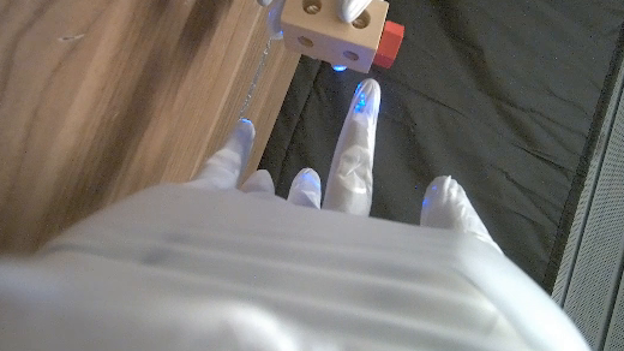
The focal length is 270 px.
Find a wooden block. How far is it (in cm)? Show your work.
Location: (336, 42)
Endpoints: (283, 10), (379, 38)
Size in the image = sqrt((379 - 283)^2 + (38 - 10)^2) = 100 px
Actual size ≈ 6.0 cm
Depth = focal length * actual size / size in the image = 270 * 6.0 / 100 = 16.2 cm
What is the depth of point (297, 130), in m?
0.672
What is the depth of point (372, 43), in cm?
15.9
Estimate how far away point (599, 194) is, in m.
1.195
